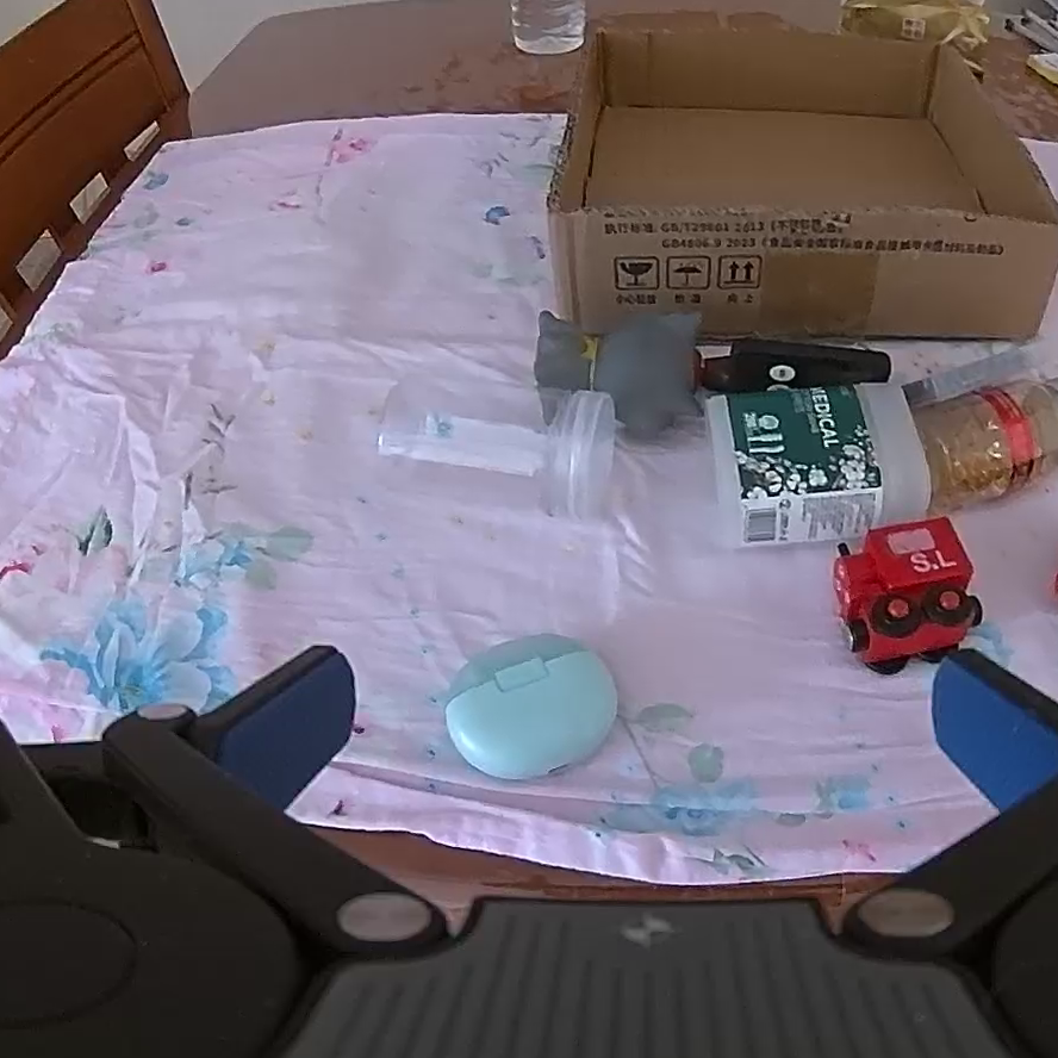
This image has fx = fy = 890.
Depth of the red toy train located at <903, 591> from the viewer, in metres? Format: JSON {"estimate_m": 0.311}
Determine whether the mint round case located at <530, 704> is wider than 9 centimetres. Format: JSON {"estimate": false}
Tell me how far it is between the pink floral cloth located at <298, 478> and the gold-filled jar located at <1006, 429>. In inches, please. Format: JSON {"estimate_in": 12.1}
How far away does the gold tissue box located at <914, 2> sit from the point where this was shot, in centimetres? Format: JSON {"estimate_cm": 66.2}
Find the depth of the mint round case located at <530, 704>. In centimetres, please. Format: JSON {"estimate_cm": 28.9}
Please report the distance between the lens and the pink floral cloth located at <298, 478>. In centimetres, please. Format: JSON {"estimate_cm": 37.8}
